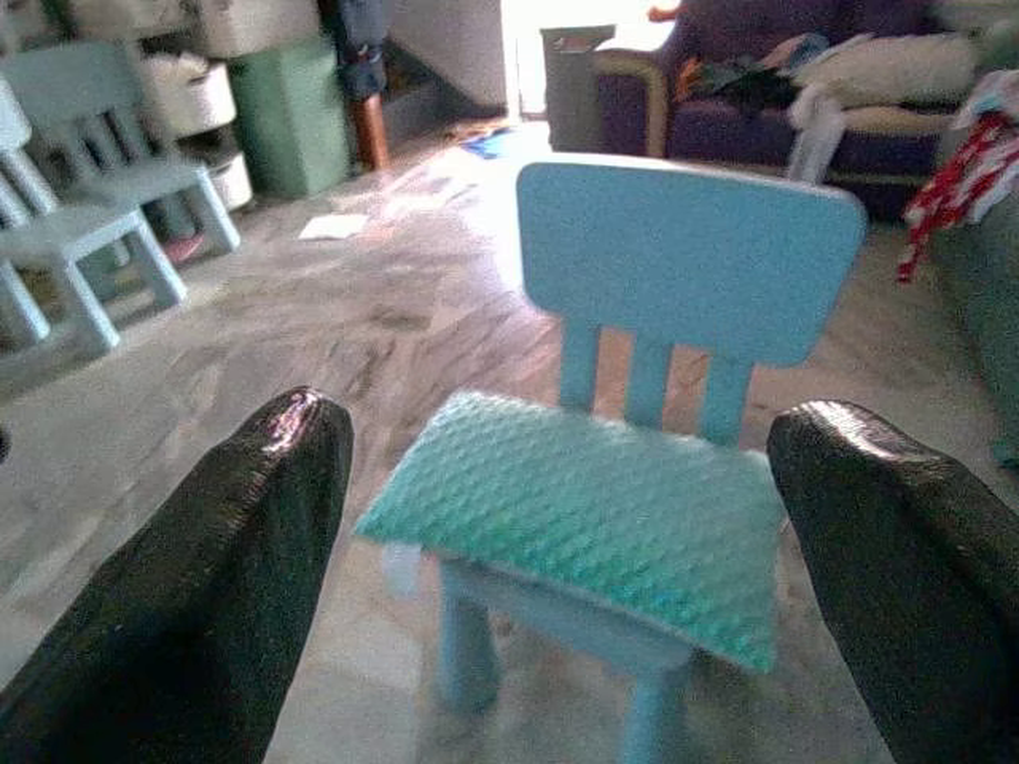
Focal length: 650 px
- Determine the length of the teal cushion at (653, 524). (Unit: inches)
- 15.6 in
